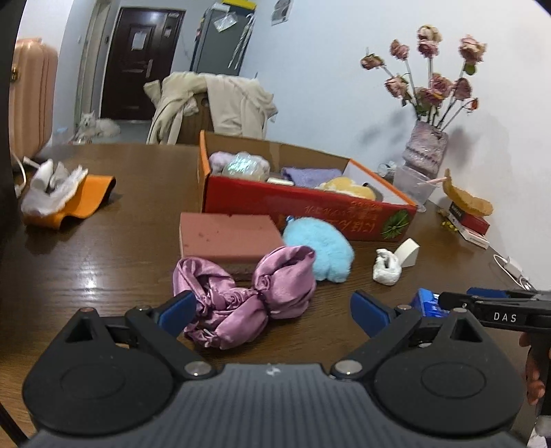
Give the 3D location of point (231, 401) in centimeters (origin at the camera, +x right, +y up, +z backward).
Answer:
(-0.9, -3.8, -4.6)

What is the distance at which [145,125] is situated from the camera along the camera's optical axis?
3.539 metres

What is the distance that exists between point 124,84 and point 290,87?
135.11 inches

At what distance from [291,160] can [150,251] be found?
1.155 ft

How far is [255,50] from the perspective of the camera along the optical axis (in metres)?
2.177

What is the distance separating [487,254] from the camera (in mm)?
500

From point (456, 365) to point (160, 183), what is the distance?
0.400 m

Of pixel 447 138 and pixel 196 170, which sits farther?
pixel 447 138

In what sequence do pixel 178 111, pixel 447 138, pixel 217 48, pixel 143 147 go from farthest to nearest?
pixel 217 48 → pixel 178 111 → pixel 447 138 → pixel 143 147

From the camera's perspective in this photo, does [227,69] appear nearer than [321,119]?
No

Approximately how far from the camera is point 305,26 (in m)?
1.399

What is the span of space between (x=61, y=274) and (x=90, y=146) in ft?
1.329

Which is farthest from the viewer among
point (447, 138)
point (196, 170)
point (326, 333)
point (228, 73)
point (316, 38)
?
point (228, 73)

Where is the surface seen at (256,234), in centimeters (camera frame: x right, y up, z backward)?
(-1.8, -0.5, -25.2)

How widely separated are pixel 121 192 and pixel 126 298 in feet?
0.646

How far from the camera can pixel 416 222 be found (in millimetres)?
523

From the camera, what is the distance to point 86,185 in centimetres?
26.7

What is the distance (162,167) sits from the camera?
0.419 meters

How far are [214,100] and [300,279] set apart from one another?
1.022 m

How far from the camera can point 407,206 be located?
0.355 meters

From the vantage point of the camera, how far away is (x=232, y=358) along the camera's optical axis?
165 millimetres

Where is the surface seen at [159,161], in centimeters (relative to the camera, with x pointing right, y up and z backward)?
(-21.6, 12.7, -43.8)

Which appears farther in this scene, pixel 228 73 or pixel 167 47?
pixel 167 47
